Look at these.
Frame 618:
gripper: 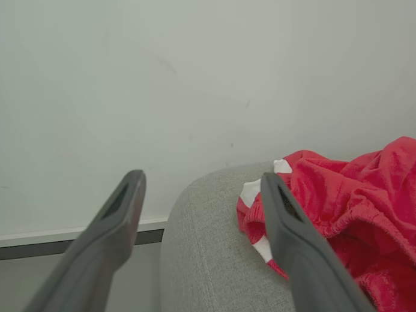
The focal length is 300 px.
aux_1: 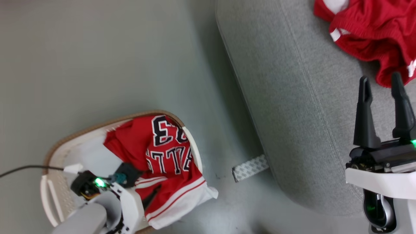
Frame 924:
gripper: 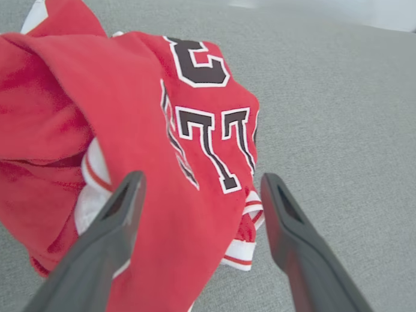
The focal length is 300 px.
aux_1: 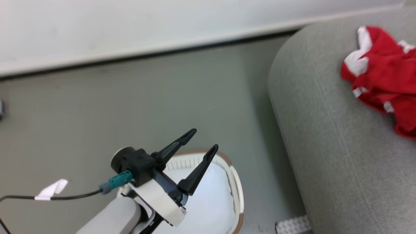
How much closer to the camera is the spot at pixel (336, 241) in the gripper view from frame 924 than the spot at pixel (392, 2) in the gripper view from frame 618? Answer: 303 mm
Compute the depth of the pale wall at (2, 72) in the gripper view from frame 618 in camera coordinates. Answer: around 503 mm
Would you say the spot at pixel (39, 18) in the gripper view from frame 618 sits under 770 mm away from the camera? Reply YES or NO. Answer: YES
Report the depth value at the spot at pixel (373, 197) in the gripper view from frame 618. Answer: around 198 mm
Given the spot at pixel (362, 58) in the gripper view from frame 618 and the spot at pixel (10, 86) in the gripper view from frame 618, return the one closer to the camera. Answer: the spot at pixel (10, 86) in the gripper view from frame 618
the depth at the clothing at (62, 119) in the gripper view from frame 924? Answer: around 128 mm
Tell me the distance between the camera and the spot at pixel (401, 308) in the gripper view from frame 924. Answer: around 262 mm
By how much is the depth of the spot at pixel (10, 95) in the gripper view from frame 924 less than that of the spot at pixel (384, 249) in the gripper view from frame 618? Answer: 72 mm
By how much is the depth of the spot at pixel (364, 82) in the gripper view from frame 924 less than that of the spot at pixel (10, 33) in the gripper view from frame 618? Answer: 97 mm
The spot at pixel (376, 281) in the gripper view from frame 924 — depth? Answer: around 263 mm
